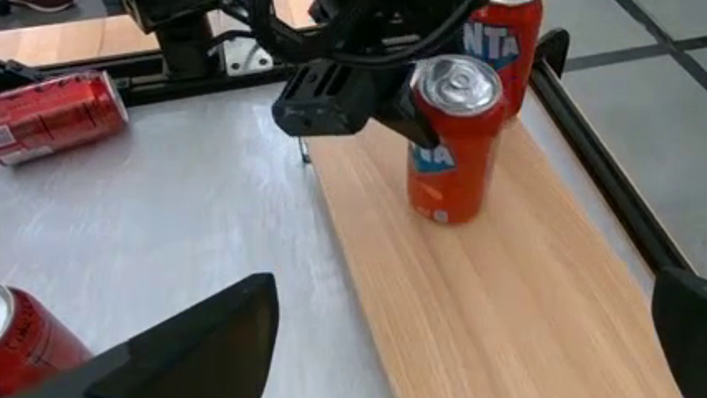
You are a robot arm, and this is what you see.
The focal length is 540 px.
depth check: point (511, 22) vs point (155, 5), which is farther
Point (155, 5)

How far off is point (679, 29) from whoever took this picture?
203.9 cm

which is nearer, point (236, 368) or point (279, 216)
Point (236, 368)

